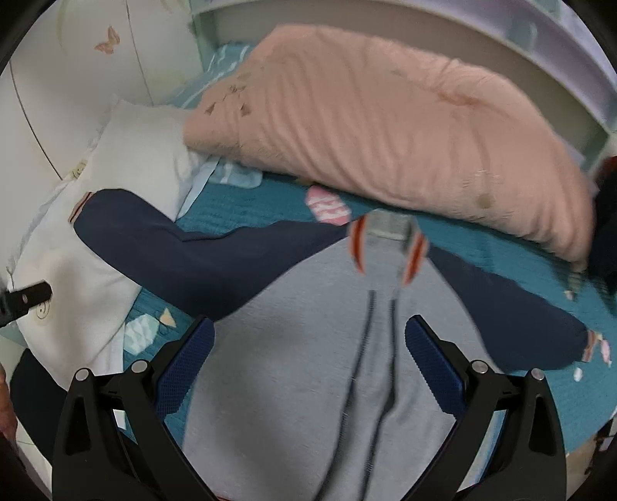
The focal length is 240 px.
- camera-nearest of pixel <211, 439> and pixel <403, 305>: pixel <211, 439>
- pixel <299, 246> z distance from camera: 38.1 cm
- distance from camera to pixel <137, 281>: 32.2 cm
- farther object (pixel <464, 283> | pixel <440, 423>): pixel <464, 283>
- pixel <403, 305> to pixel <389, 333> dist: 5.1 cm
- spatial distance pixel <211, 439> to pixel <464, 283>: 46.8 cm
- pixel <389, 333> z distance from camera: 31.3 cm
